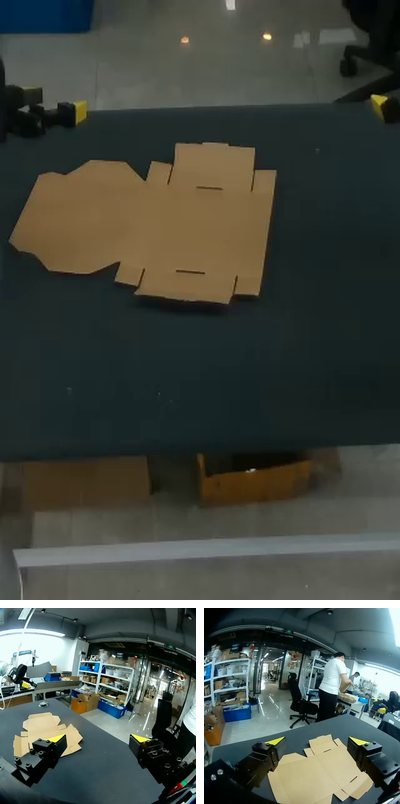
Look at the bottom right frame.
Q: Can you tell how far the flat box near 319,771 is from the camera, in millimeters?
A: About 258 millimeters.
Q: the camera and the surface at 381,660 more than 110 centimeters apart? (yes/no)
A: Yes.
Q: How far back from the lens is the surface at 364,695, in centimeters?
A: About 338.2 centimeters.
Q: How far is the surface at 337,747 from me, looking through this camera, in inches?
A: About 15.2 inches.
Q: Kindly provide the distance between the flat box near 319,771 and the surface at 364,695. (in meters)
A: About 4.383 meters.
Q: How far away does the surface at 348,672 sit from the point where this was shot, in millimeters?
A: About 3732 millimeters.
